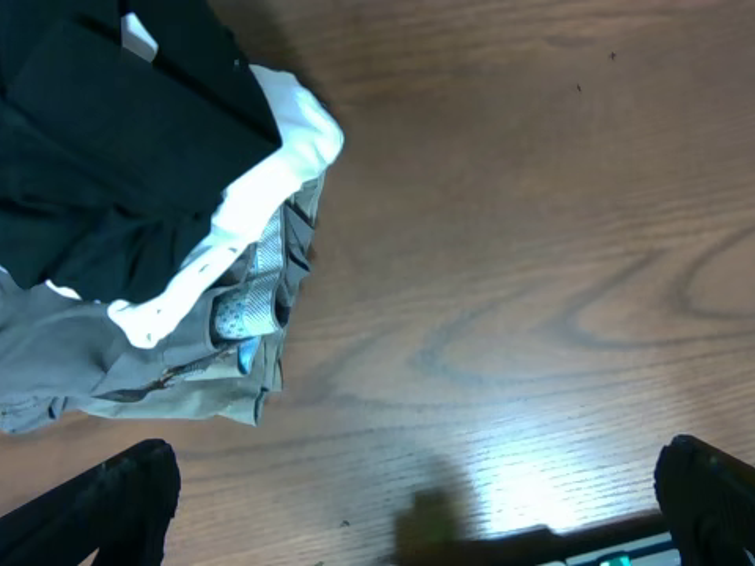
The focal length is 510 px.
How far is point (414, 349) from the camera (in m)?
0.414
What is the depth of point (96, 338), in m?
0.348
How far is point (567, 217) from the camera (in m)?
0.412
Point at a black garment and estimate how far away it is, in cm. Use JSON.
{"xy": [85, 147], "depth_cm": 25.6}
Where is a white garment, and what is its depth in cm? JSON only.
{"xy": [255, 194], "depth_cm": 35.0}
